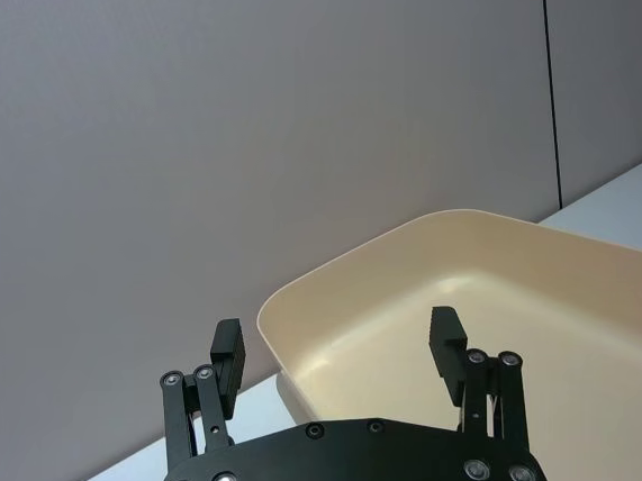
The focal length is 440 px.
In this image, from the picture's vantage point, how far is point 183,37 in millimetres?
314

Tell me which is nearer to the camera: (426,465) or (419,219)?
(426,465)

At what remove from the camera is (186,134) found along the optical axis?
331 millimetres

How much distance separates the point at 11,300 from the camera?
30.4 centimetres

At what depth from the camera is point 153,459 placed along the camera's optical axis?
1.190 ft

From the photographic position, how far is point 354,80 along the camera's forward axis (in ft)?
1.265

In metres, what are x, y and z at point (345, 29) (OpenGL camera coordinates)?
(0.021, 0.177, -0.370)

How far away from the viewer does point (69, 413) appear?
0.342 metres

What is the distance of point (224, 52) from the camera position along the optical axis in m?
0.329

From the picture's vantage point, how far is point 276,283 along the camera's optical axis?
0.402m

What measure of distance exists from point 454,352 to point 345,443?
62mm

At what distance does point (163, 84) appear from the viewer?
0.315m

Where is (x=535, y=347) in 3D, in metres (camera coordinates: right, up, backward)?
(0.175, -0.088, -0.362)

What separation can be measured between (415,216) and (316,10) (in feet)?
0.710

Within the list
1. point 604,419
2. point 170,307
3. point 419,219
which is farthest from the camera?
point 419,219

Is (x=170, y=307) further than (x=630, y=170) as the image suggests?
No

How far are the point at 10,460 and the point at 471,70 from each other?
20.62 inches

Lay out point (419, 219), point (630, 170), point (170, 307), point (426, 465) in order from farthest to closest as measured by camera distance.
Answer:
1. point (630, 170)
2. point (419, 219)
3. point (170, 307)
4. point (426, 465)

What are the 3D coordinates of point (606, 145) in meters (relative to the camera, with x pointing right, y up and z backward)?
(0.369, 0.123, -0.571)

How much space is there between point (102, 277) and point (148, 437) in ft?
0.496

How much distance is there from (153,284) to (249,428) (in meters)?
0.144

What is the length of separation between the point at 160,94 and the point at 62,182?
3.60 inches

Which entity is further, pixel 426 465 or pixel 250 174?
pixel 250 174
